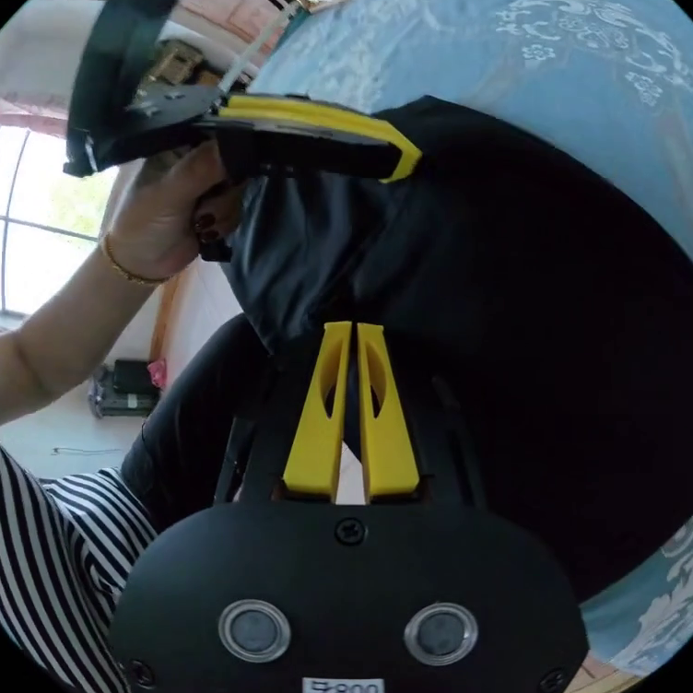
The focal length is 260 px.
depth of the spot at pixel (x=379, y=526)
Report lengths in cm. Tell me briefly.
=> 4.7 centimeters or so.
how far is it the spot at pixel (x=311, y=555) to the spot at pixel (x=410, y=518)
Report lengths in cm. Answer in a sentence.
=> That's roughly 2.2 centimeters.
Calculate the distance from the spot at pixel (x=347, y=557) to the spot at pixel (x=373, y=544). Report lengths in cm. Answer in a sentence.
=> It's about 0.6 centimeters.
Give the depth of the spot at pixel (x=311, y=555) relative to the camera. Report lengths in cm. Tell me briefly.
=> Somewhere near 4.2 centimeters.
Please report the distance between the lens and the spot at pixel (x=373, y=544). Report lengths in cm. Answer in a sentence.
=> I'd say 4.4 centimeters.
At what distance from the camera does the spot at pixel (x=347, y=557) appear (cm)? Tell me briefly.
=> Estimated at 4.1 centimeters.
